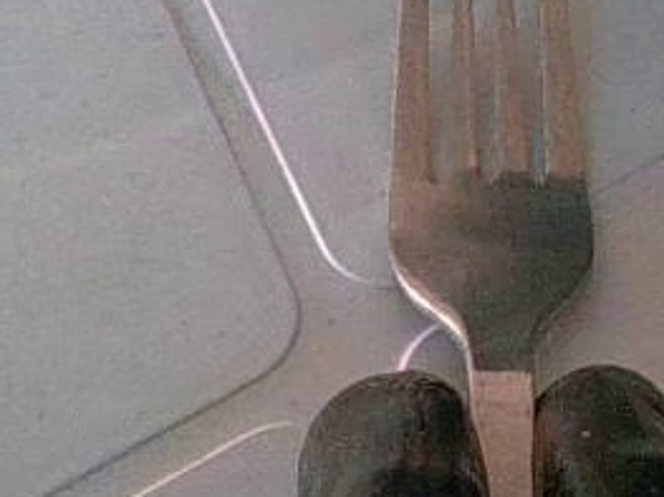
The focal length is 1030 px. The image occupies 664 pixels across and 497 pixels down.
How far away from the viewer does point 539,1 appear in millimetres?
141

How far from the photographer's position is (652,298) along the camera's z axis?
11.6cm

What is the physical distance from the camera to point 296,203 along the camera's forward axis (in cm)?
12.4

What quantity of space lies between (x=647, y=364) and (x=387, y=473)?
0.157ft

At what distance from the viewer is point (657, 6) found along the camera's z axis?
14.0 cm

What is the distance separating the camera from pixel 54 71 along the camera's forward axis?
13.9 centimetres

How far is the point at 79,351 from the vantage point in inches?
4.58

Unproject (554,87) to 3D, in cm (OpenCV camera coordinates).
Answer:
(2.9, -2.1, 13.2)

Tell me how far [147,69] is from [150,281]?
0.105ft

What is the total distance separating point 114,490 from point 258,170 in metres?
0.043

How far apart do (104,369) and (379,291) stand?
3.2 cm

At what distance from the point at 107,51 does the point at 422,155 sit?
0.146 ft

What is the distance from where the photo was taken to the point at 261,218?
0.123 m

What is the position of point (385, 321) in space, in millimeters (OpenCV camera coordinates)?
(6, 8, 114)

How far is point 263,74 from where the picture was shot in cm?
13.5

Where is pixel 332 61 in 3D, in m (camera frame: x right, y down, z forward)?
(0.000, -0.024, 0.136)

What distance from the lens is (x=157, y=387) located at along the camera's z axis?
11.3cm
